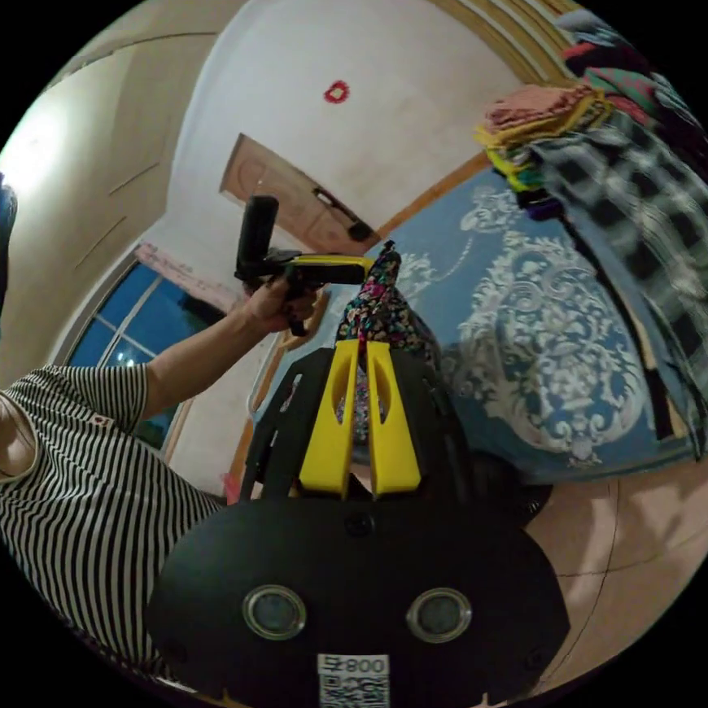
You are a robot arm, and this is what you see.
the point at [449, 356] camera range: 0.68 m
lens-to-point at [181, 452] distance: 3.66 m
lens-to-point at [189, 462] distance: 3.66 m
farther target (the point at [308, 152], the point at [307, 186]): the point at [307, 186]
camera-nearest of the point at [185, 430] and the point at [428, 276]: the point at [428, 276]
spatial distance the point at [428, 276] to the point at [307, 186]: 3.74 m
